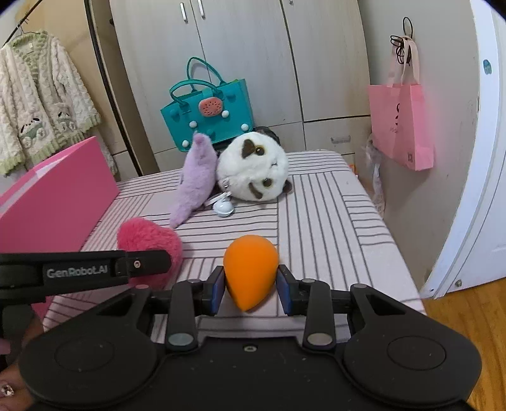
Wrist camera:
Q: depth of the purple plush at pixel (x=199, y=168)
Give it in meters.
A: 0.233 meters.
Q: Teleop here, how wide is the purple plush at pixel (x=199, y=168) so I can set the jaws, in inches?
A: 1.3 inches.
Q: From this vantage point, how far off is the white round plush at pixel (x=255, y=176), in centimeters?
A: 22.4 centimeters.
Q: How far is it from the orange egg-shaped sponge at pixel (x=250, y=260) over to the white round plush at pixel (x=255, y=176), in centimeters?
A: 11.0 centimeters.
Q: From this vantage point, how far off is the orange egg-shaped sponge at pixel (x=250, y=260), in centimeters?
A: 13.5 centimeters.
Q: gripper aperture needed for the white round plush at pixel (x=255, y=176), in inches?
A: 2.8 inches.
